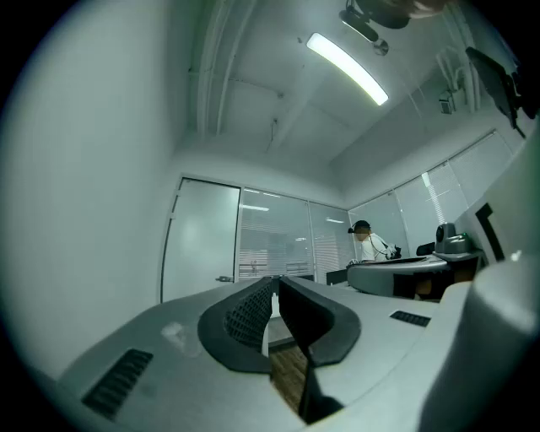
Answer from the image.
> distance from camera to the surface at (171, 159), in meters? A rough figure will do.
Depth: 1.64 meters.
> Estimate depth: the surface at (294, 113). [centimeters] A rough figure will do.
It's about 187 centimeters away.
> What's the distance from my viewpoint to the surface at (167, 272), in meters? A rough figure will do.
About 1.22 meters from the camera.
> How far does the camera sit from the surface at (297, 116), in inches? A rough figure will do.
76 inches.
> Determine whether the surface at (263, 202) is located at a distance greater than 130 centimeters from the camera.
yes
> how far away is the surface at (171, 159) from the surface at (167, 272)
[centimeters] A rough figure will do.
About 168 centimeters.
